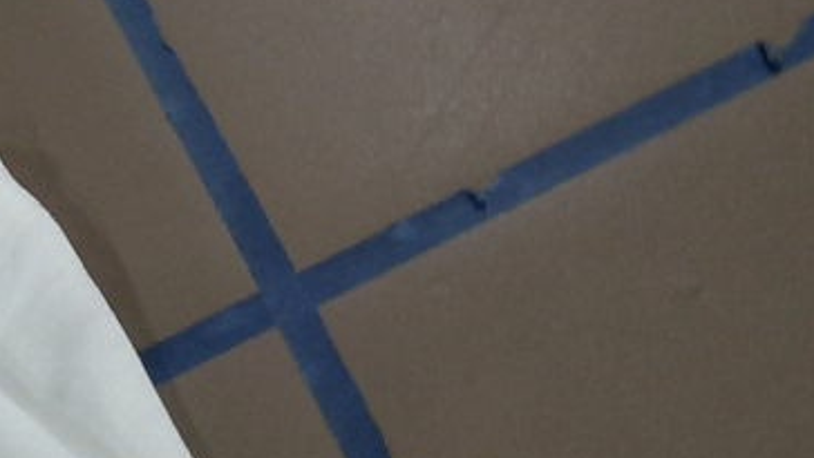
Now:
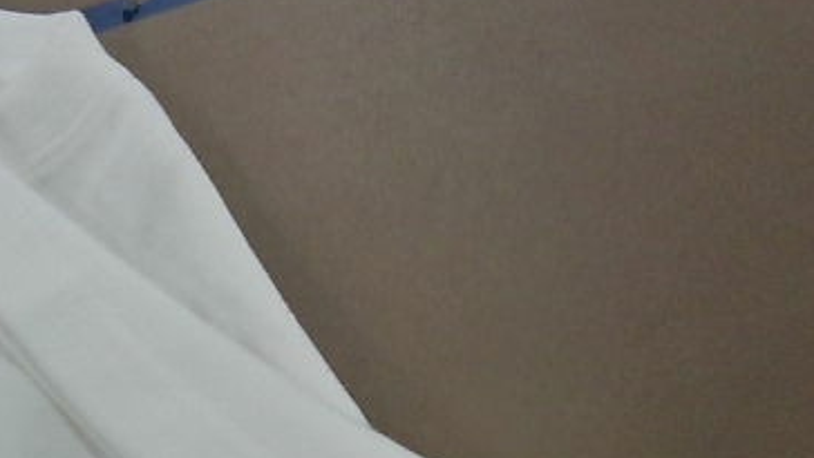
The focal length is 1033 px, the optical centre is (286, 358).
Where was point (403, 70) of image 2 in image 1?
out of view
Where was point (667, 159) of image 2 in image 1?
out of view
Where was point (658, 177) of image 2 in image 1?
out of view
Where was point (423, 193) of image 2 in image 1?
out of view
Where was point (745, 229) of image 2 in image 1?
out of view
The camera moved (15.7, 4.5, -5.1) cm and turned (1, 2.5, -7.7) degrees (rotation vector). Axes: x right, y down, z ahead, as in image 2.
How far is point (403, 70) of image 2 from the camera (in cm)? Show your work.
In image 1: out of view, so can't triangulate
Depth by eye ~ 28.0 cm
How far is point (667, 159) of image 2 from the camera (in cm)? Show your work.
In image 1: out of view, so can't triangulate
Depth by eye ~ 26.5 cm
